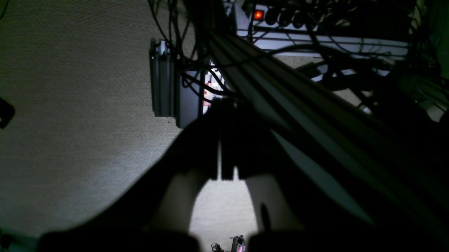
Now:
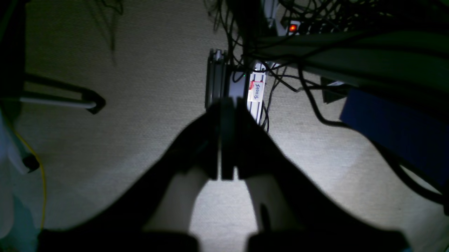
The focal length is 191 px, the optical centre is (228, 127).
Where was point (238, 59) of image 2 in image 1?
[190, 53]
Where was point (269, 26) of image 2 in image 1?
[227, 14]
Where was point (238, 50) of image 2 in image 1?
[190, 40]
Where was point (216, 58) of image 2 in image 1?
[161, 51]
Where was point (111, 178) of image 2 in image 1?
[45, 192]
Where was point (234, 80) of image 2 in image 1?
[185, 82]
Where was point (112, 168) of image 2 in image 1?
[44, 182]
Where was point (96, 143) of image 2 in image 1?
[13, 157]
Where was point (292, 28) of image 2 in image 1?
[258, 15]
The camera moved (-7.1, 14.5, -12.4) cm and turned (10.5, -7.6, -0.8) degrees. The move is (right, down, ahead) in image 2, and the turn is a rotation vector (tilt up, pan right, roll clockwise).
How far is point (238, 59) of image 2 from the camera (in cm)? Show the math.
Match in image 1: (190, 53)
Lens distortion: small
Without the rotation = (190, 53) rotated by (-10.5, 7.6, 0.8) degrees = (218, 92)
Parallax in y = 92 − 59 = 33 px
Pixels from centre = 92 − 127 = -35 px
Depth = (focal length × move down − pixels from centre × move ahead) / parallax = (191 × 14.5 − (-35) × (-12.4)) / 33 = (2769.5 − 434) / 33 = 2335.5 / 33 = 70.8 cm
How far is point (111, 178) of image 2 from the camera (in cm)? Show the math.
Match in image 1: (45, 192)
Lens distortion: small
Without the rotation = (45, 192) rotated by (-10.5, 7.6, 0.8) degrees = (76, 222)
Parallax in y = 222 − 178 = 44 px
Pixels from centre = 222 − 127 = 95 px
Depth = (focal length × move down − pixels from centre × move ahead) / parallax = (191 × 14.5 − 95 × (-12.4)) / 44 = (2769.5 − (-1178)) / 44 = 3947.5 / 44 = 89.7 cm
